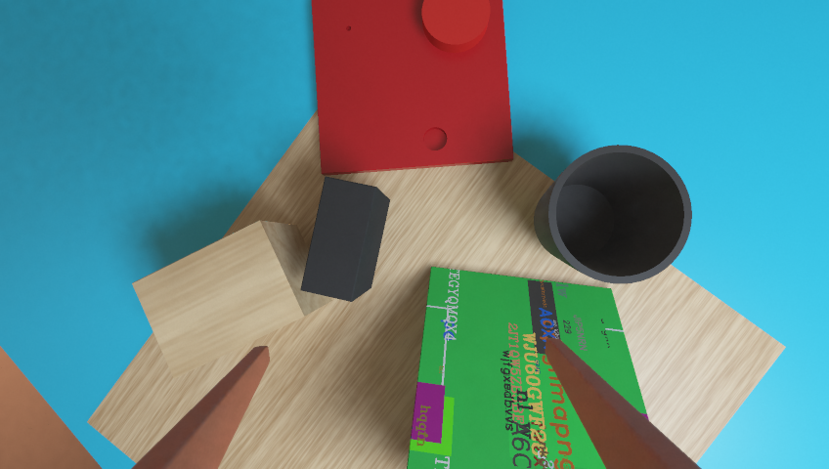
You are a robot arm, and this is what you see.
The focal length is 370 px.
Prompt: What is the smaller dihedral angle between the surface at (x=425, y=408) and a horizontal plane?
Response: Approx. 42 deg

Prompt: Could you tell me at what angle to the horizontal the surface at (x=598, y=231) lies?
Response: Approx. 0 deg

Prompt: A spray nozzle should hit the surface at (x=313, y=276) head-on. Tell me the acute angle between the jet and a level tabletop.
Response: Approx. 90 deg

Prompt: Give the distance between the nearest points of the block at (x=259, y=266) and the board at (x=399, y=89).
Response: Approx. 5 cm

